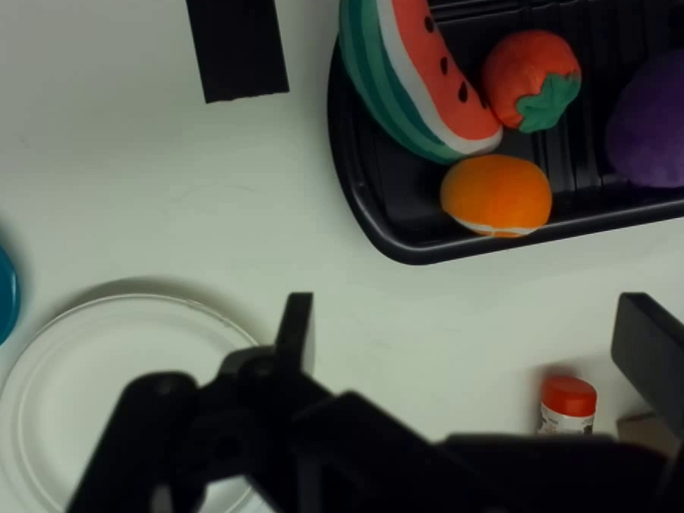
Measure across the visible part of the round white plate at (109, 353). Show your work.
Physical size ≈ 15.3 cm
Opposite edges: (2, 463), (189, 301)
Size in pixels = √((189 - 2)² + (463 - 301)²) = 247 px
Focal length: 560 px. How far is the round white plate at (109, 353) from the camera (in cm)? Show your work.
Distance = focal length · physical size / size in pixels = 560 · 15.3 / 247 = 34.7 cm
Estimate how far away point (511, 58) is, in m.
0.297
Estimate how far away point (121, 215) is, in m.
0.339
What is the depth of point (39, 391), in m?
0.346
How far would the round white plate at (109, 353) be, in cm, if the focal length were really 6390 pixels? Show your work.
Distance = focal length · physical size / size in pixels = 6390 · 15.3 / 247 = 395.8 cm
